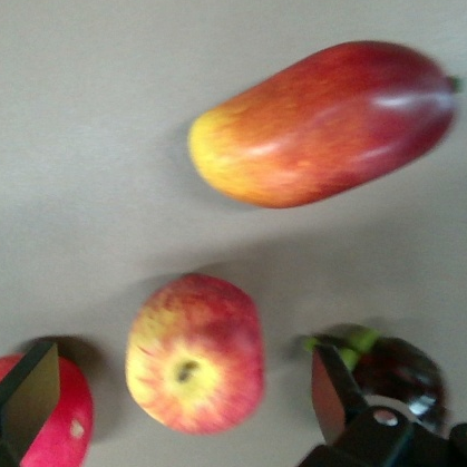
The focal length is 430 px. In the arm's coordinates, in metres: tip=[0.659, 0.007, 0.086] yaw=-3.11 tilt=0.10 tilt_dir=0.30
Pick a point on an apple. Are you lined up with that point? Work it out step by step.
Apple: at (194, 344)
Going straight down, the gripper lands at: (195, 336)
Offset right in the picture ~ 0.000 m
Offset up in the picture ~ -0.004 m
Picture right, in the arm's axes = (cos(yaw), sin(yaw)) = (cos(-3.11), sin(-3.11)) = (-1.000, -0.032)
Picture up, in the arm's axes = (-sin(yaw), cos(yaw)) = (0.032, -1.000)
Move = offset right * picture right + offset up * picture up = 0.000 * (-1.000, -0.032) + (-0.004) * (0.032, -1.000) = (0.000, 0.004) m
Target = tip + move = (0.659, 0.007) + (0.000, 0.004) = (0.659, 0.011) m
Length of the move = sqrt(0.000**2 + 0.004**2) = 0.004 m
Lined up (within 0.02 m)? 0.004 < 0.02, so yes
